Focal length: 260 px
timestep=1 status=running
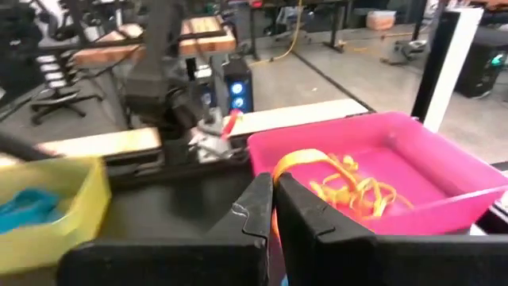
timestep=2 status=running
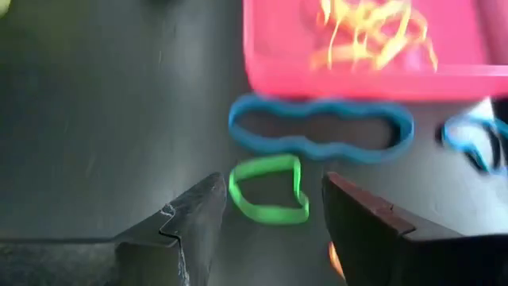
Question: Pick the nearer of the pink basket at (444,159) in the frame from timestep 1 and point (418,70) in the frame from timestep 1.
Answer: the pink basket at (444,159) in the frame from timestep 1

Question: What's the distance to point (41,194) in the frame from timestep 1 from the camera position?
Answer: 1 foot

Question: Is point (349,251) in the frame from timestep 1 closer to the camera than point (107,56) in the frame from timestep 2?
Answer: yes

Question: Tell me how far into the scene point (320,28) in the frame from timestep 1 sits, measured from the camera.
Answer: 14 feet

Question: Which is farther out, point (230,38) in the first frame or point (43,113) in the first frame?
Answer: point (43,113) in the first frame

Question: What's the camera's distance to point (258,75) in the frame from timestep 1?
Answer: 11 feet

